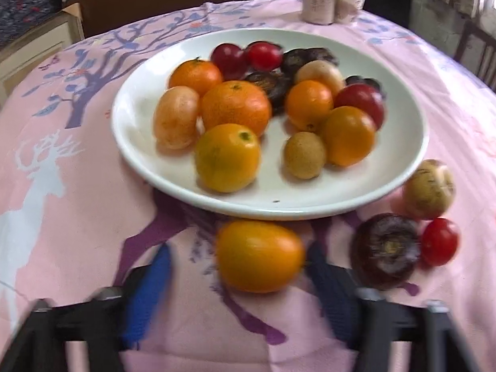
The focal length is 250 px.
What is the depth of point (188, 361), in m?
0.10
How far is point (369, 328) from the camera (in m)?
0.06
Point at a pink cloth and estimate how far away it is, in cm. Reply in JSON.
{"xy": [224, 365], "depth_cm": 9.4}
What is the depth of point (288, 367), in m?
0.09
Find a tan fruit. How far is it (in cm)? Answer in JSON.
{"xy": [304, 152], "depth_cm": 13.6}
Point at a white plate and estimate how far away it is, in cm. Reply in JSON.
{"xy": [273, 197], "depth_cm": 14.1}
